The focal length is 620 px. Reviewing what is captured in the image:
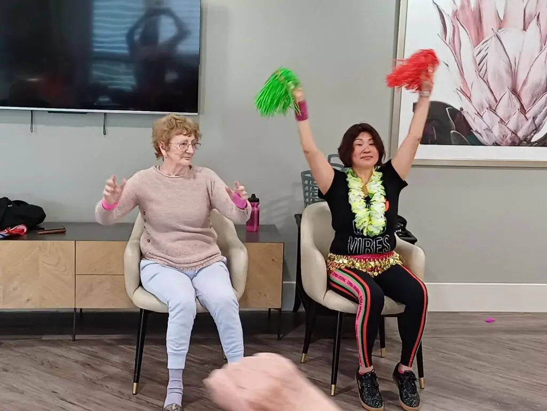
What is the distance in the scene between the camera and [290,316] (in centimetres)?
342

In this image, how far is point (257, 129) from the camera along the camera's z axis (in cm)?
332

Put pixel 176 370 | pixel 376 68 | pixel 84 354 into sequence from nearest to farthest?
pixel 176 370 → pixel 84 354 → pixel 376 68

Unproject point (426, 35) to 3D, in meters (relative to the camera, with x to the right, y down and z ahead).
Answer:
(0.82, -0.91, 3.31)

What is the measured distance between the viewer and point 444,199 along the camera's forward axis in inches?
138

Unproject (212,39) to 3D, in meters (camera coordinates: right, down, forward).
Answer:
(-0.32, -0.85, 3.19)

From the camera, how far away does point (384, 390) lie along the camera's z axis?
103 inches

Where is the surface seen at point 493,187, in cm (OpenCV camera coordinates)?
(126, -10, 354)

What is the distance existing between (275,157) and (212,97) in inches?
18.2

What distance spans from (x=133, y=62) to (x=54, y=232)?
3.01ft

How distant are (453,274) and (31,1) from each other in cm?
268

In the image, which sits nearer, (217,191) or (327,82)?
(217,191)

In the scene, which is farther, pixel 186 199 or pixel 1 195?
pixel 1 195

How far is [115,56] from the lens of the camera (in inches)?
121

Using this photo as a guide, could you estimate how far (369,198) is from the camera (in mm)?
2596

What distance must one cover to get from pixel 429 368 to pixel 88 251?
1644mm

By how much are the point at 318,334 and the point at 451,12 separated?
1843 millimetres

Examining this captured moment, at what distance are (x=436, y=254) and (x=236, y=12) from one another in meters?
1.75

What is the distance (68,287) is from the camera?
2.85 m

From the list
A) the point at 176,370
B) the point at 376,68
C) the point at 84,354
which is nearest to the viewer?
the point at 176,370

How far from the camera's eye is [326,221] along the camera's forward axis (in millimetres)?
2871

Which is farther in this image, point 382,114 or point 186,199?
point 382,114

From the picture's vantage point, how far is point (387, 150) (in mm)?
3445
